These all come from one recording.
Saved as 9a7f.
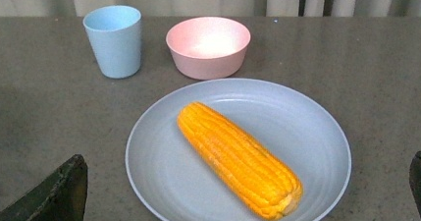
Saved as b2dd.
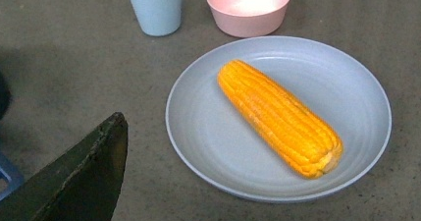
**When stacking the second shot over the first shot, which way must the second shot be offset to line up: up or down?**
down

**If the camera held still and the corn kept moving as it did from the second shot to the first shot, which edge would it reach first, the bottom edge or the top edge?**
the bottom edge

